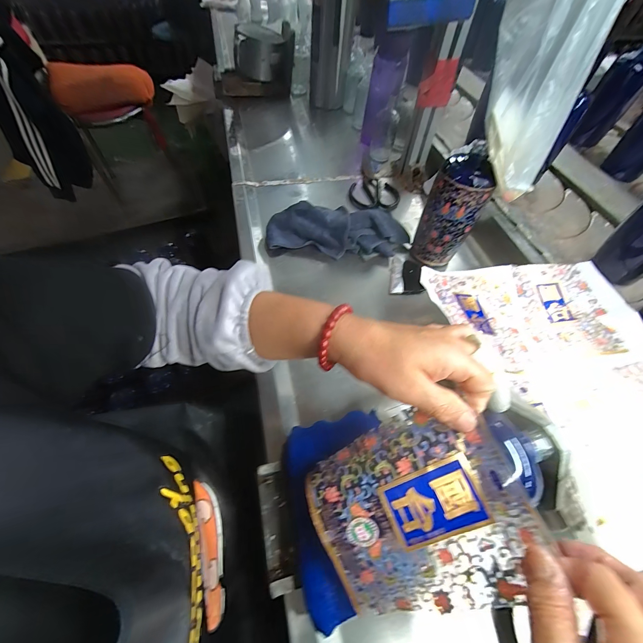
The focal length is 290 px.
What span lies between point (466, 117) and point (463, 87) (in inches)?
5.07

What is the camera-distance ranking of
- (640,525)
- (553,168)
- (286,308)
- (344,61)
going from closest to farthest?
(286,308)
(640,525)
(553,168)
(344,61)

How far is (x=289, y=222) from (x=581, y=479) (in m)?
0.510

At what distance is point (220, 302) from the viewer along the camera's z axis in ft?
0.816

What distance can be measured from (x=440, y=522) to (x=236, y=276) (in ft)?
0.808

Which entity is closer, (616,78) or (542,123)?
(542,123)

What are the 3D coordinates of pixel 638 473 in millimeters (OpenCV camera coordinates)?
(334, 161, 310)

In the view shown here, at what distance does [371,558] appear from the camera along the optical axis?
0.213m

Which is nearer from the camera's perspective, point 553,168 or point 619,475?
point 619,475

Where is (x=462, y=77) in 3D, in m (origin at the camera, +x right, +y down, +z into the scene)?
(0.399, -0.689, 0.830)

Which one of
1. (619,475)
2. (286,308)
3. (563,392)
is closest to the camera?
(286,308)

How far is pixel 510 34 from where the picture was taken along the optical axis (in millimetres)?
305

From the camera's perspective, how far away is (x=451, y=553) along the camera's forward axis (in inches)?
8.01

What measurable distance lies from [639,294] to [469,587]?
56.2 centimetres

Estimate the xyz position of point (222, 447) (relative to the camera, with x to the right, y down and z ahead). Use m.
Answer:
(-0.155, 0.199, 0.463)

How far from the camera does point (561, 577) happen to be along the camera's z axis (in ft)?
0.536

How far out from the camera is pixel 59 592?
120 mm

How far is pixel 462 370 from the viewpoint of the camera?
204 mm

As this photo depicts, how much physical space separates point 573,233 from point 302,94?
83.2 cm

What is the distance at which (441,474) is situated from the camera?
0.703ft

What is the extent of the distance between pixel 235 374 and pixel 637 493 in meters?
0.818

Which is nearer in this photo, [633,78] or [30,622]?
[30,622]

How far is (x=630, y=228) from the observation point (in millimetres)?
451
